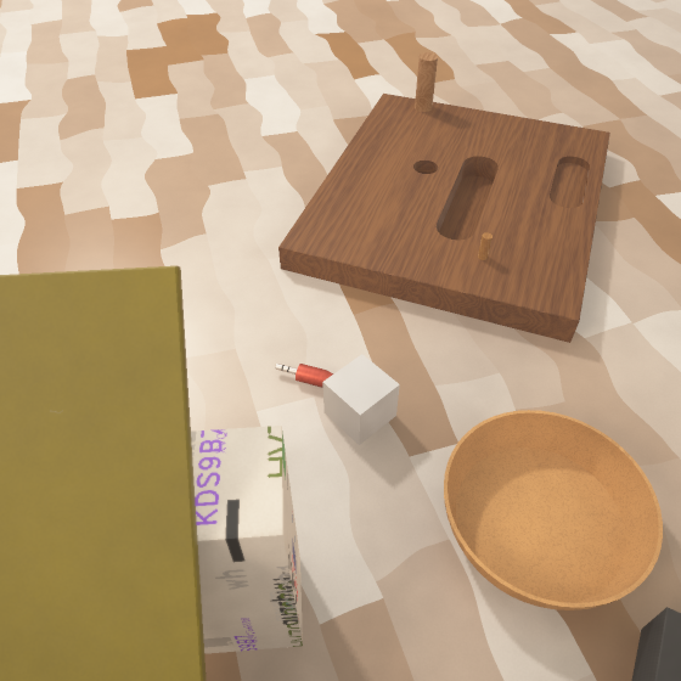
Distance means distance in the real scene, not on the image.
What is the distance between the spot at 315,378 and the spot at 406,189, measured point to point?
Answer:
17.2 centimeters
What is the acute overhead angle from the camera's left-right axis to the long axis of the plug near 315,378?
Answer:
18 degrees
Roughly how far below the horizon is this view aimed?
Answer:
49 degrees
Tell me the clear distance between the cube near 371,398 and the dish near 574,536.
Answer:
4.0 centimeters
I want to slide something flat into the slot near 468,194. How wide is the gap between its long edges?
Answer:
2.6 centimeters
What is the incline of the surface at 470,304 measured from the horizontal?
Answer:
90 degrees
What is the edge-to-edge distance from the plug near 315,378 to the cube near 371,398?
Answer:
0.7 centimeters
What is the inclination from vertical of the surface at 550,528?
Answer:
90 degrees
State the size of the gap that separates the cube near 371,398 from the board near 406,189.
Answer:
7.3 centimeters
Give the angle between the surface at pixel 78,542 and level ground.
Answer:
42 degrees
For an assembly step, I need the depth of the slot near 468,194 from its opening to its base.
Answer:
1.7 centimeters
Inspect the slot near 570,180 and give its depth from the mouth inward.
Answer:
0.6 centimeters
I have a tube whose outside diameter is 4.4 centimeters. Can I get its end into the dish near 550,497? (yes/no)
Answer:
Yes
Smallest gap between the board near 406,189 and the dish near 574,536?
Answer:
7.3 centimeters
